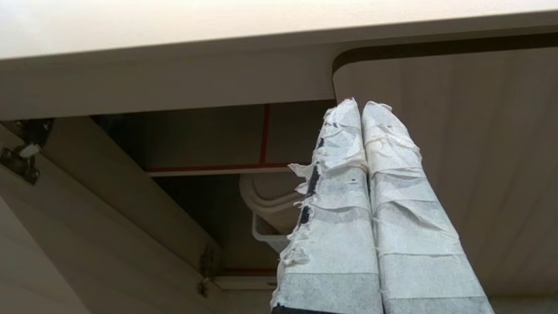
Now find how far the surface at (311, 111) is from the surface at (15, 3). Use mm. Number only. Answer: 500
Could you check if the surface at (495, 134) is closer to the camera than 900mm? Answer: Yep
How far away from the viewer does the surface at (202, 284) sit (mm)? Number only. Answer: 1047
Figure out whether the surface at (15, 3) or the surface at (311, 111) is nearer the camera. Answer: surface at (15, 3)
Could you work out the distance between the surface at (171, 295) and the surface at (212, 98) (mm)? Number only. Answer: 587
